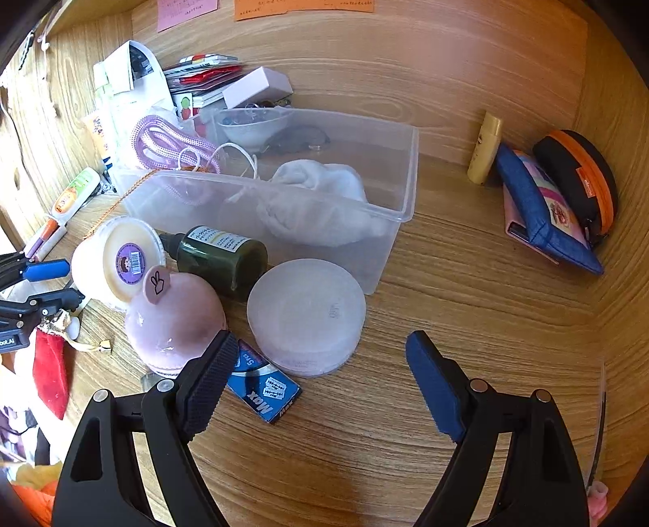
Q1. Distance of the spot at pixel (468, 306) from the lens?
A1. Estimated at 6.4in.

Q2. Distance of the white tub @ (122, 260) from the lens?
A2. Estimated at 5.1in.

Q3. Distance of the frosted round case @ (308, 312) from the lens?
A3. Estimated at 5.1in.

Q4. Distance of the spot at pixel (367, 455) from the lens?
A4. Estimated at 4.1in.

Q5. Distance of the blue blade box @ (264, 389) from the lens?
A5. Estimated at 4.8in.

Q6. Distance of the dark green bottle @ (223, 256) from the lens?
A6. Estimated at 5.5in.

